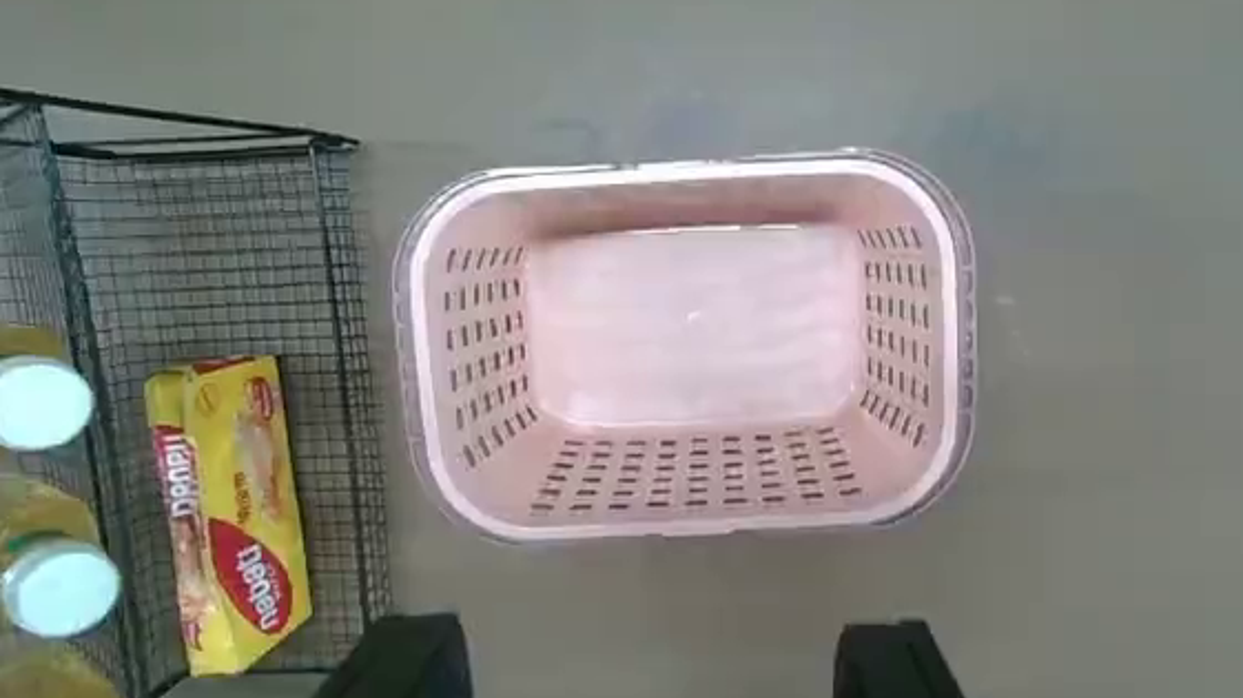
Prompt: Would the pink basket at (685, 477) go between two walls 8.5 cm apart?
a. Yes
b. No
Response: b. No

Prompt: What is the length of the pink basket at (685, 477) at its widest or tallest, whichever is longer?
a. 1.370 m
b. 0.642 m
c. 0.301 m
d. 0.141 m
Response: c. 0.301 m

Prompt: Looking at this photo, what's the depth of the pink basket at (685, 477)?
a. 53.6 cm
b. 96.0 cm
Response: a. 53.6 cm

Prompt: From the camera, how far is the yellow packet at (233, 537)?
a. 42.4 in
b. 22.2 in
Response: b. 22.2 in

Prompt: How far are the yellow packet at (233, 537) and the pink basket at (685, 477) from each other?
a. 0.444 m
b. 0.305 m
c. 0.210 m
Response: b. 0.305 m

